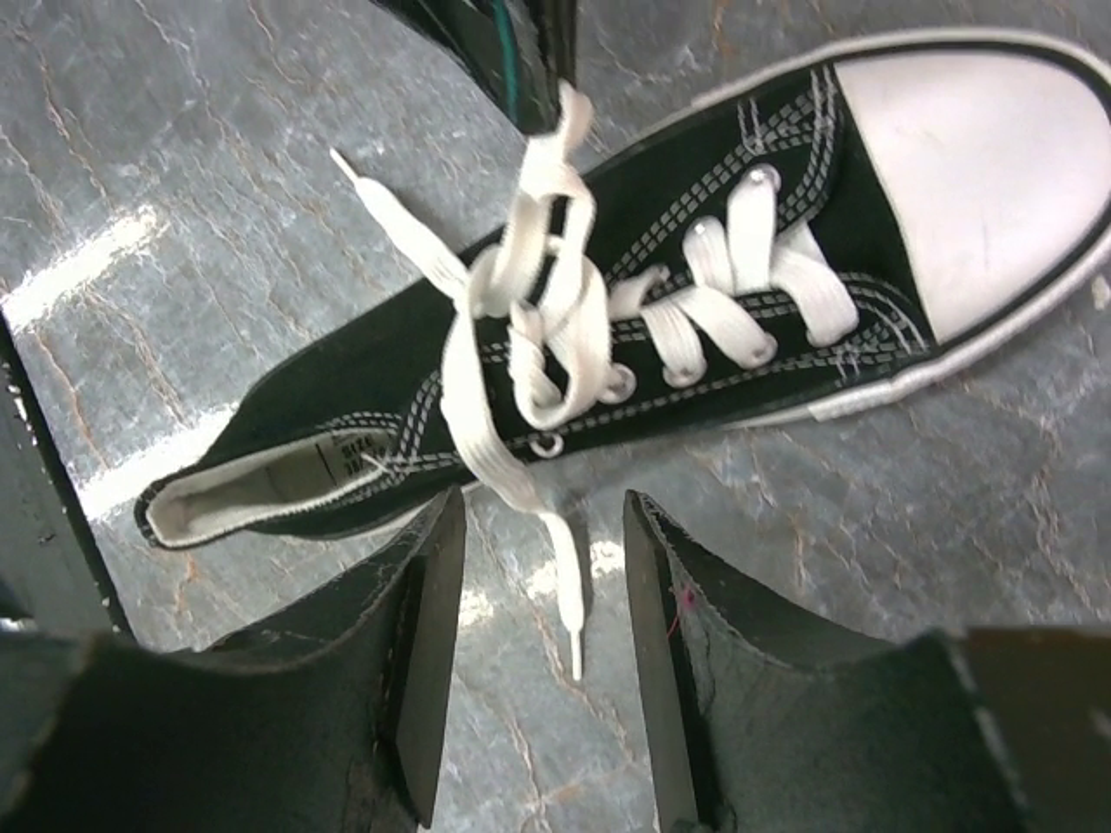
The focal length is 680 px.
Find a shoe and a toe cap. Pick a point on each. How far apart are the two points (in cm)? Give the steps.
Shoe: pixel (874, 209), depth ~ 14.9 cm
Toe cap: pixel (985, 139), depth ~ 14.5 cm
Difference in the image plane ~ 2.6 cm
Depth difference = 14.9 - 14.5 = 0.4 cm
Total distance = sqrt(difference in the image plane**2 + depth difference**2) = sqrt(2.6**2 + 0.4**2) = 2.6 cm
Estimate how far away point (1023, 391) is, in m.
0.185
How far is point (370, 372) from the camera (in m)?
0.196
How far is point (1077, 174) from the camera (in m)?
0.141
